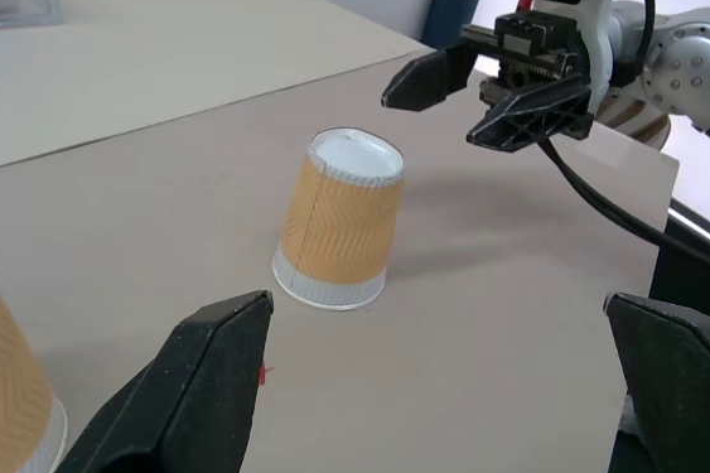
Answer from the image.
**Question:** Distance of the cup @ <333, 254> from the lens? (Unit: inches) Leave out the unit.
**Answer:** 10.6

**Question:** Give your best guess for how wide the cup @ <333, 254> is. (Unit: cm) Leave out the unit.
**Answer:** 5.8

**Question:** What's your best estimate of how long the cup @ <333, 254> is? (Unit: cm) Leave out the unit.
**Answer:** 10.1

